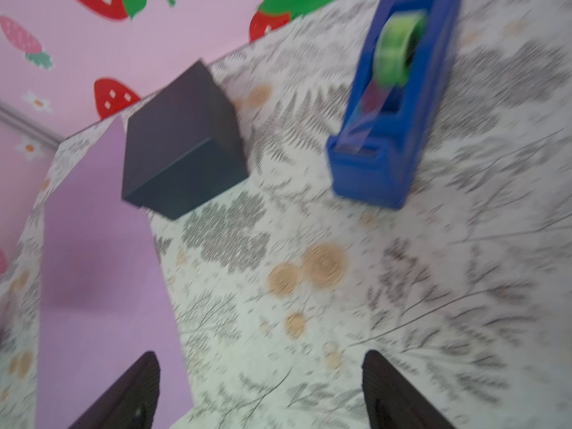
- hand-cam up/down offset from the gripper axis to the black gift box seen at (185,157) (inches; count down as positive): -0.9
- the black gift box seen at (185,157) ahead of fingertips along the gripper's axis (inches): 7.8
- claw tip to the paper seen at (108,319) distance (inches): 13.2
- the black gift box seen at (185,157) sideways distance from gripper (inches; count right as positive): -2.9
